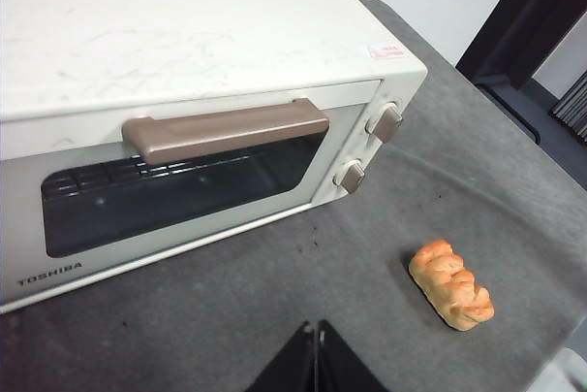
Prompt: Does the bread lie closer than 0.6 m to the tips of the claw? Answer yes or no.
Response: yes

